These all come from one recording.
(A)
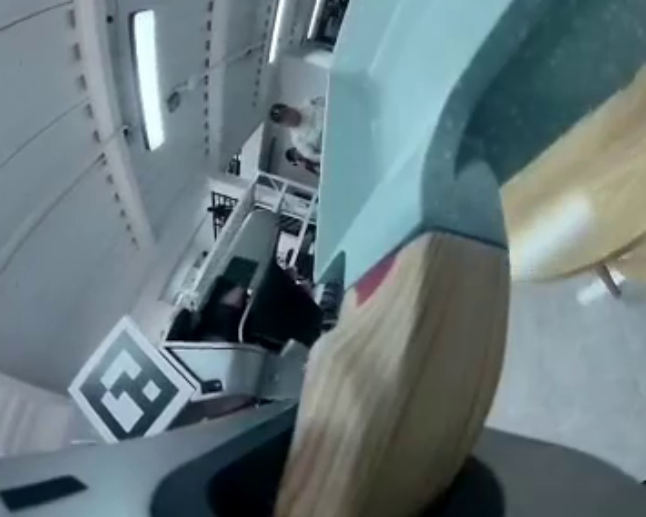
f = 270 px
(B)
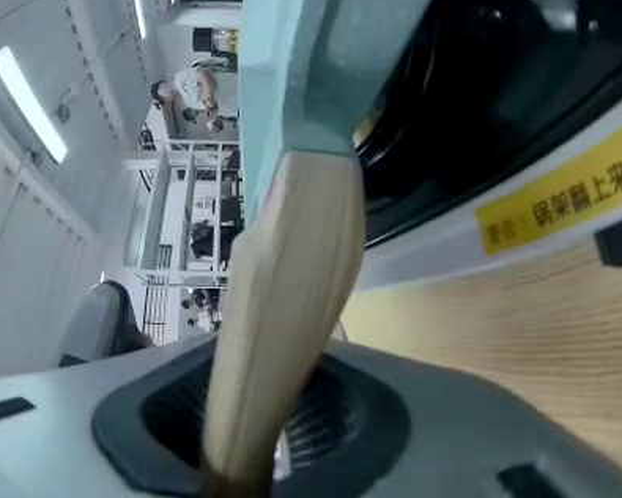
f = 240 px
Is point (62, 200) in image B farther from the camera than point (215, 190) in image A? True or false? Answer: false
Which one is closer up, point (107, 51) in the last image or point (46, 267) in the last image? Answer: point (46, 267) in the last image
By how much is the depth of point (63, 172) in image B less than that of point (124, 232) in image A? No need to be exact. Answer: 1.0m
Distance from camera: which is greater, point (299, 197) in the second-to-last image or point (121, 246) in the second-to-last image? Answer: point (299, 197) in the second-to-last image
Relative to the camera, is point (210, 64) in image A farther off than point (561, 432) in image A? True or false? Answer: true
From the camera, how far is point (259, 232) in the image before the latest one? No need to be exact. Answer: 0.2m
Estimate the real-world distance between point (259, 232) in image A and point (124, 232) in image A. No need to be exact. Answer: 3.4m
